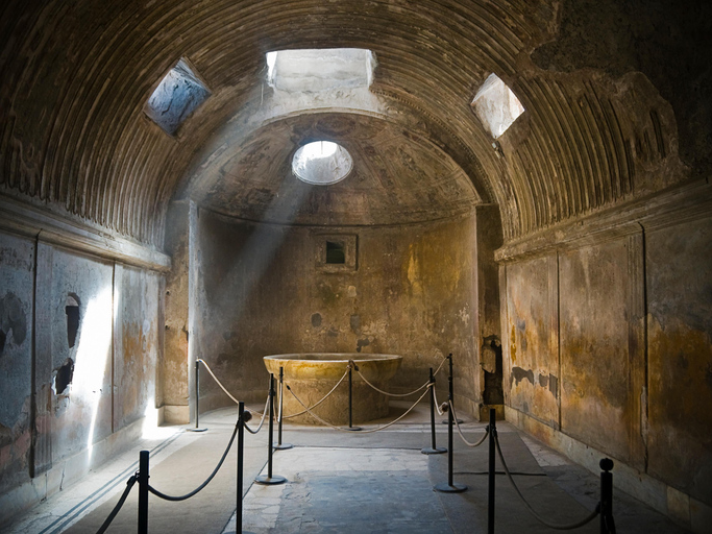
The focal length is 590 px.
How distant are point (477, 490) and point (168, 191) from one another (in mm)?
7587

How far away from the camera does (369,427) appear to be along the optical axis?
10.8 m

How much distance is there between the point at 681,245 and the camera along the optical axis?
6.01 m

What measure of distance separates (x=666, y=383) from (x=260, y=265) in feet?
33.2

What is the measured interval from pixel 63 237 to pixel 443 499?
5.40m

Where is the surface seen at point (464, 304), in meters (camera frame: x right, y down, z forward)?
(2.35, 0.80, 12.98)

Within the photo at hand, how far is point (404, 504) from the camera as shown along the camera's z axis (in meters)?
6.38

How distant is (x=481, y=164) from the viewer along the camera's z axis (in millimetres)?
11500

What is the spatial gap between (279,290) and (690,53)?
10.9 metres

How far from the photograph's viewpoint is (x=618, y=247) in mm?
7257

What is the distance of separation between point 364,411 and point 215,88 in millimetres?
6453

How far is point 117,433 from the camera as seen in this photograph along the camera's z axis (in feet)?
29.0

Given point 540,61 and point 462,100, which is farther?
point 462,100

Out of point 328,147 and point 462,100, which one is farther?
point 328,147

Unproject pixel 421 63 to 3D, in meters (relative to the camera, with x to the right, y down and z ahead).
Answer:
(1.08, -3.35, 9.80)

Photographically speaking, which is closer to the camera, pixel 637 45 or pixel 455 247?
pixel 637 45

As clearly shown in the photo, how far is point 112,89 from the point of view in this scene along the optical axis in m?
7.68

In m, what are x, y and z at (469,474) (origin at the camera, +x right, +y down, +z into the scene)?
(1.44, 2.62, 7.57)

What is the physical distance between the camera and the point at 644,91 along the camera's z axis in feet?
20.1

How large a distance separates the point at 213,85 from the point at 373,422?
22.1 ft

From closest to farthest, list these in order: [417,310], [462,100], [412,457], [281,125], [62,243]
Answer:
[62,243] < [412,457] < [462,100] < [281,125] < [417,310]

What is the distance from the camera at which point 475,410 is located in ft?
38.4

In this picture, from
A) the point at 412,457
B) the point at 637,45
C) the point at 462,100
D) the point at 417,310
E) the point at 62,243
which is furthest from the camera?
the point at 417,310
